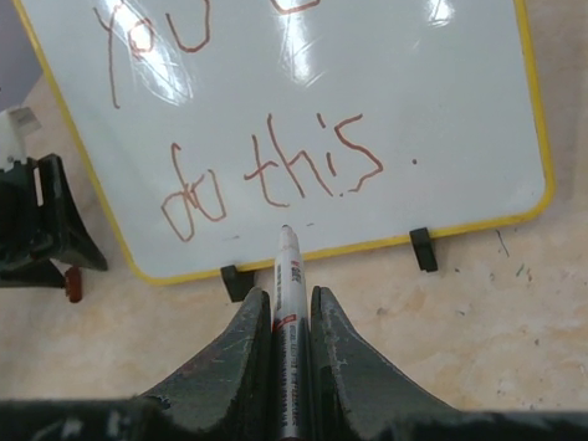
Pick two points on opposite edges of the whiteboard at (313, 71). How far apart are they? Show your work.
Real span ≈ 34.9 cm
Endpoints: (63, 113), (529, 36)
Span in pixels = √((529 - 63)² + (113 - 36)²) = 472 px
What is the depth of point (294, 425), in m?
0.095
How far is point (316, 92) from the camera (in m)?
0.374
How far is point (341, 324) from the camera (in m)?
0.116
